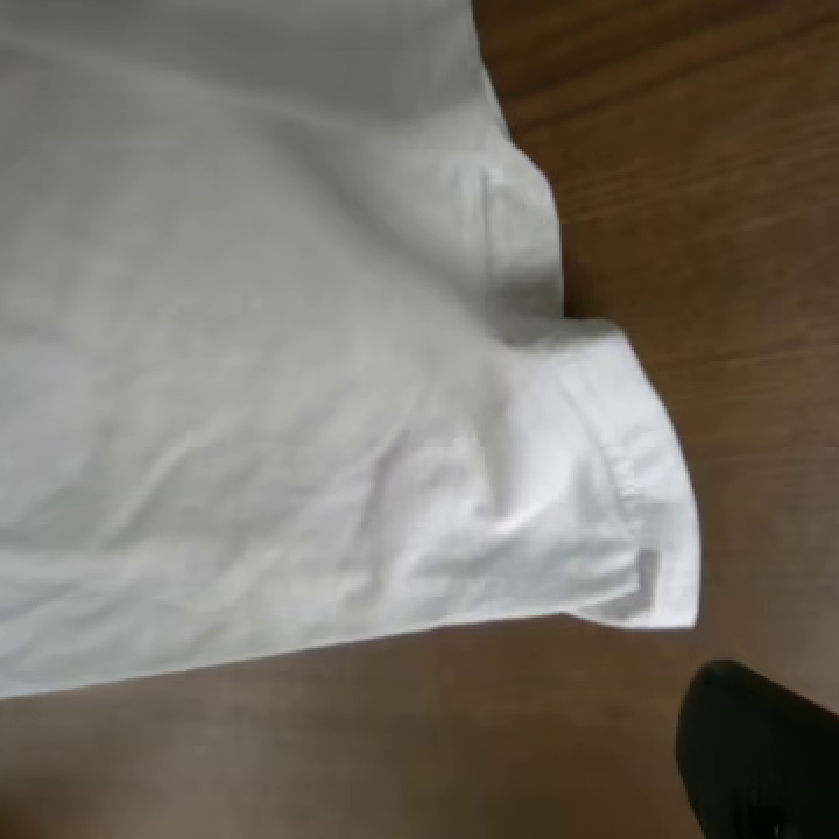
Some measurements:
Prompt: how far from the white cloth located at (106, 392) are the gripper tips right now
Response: It's 215 mm.

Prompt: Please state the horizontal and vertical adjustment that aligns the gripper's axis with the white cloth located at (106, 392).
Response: Move 86 mm left and 40 mm down.

